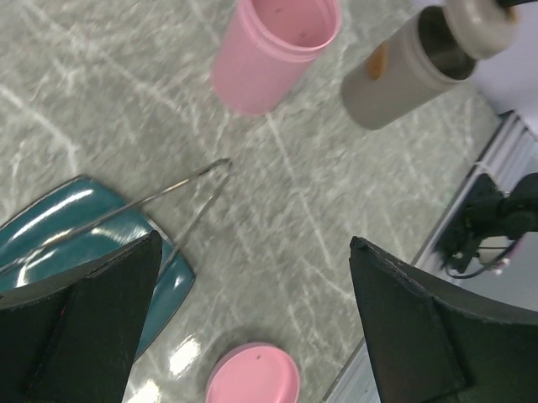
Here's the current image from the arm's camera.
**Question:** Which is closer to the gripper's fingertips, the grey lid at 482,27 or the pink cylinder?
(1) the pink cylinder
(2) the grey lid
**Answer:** 1

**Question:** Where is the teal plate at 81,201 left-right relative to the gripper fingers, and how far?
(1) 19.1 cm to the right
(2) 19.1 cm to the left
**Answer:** 2

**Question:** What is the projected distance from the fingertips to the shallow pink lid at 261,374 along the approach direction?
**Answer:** 1.1 cm

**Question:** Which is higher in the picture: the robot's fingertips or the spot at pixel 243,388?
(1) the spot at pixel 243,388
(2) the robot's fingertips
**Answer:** 2

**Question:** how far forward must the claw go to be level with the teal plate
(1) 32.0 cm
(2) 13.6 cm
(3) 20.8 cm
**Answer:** 2

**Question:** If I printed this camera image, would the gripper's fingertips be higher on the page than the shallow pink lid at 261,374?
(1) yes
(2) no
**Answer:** 1

